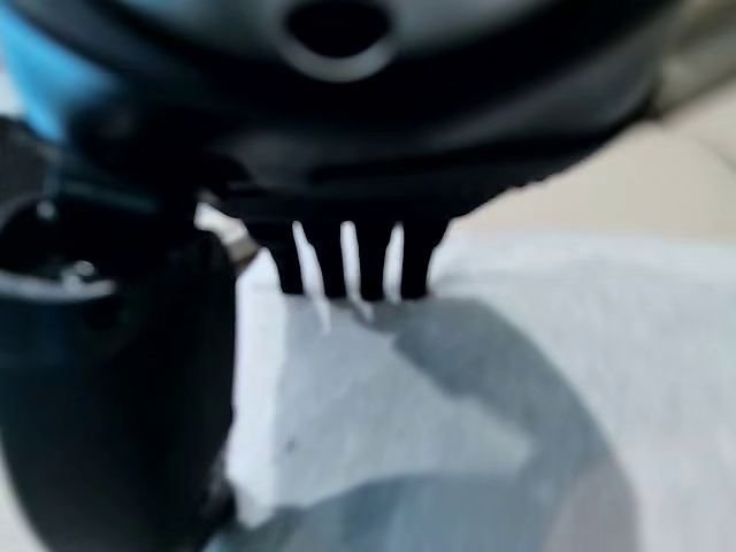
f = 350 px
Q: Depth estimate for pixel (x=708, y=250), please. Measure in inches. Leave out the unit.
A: 6.4
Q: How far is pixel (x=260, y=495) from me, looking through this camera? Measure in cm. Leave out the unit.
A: 11.1
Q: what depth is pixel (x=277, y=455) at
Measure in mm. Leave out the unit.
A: 116
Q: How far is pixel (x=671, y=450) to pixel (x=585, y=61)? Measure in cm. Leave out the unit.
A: 12.9
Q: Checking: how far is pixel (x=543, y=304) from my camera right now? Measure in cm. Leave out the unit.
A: 14.4
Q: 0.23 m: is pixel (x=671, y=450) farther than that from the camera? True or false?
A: false
